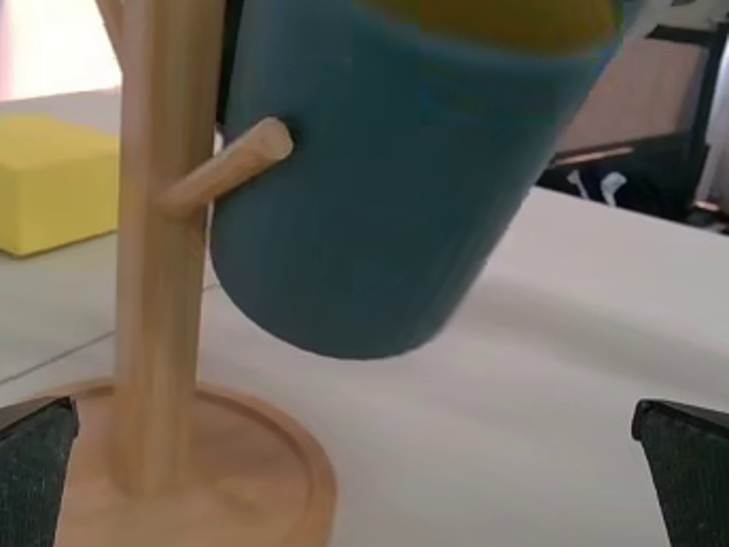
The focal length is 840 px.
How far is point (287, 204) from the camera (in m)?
0.201
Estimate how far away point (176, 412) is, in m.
0.263
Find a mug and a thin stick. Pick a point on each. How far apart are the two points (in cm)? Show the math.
Mug: pixel (418, 130), depth ≈ 17.5 cm
Thin stick: pixel (268, 140), depth ≈ 18.7 cm
Gap in the image plane ≈ 3.2 cm
Depth gap = 18.7 - 17.5 = 1.2 cm
Distance = sqrt(gap in the image plane^2 + depth gap^2) = sqrt(3.2^2 + 1.2^2) = 3.4 cm
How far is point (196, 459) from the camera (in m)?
0.296
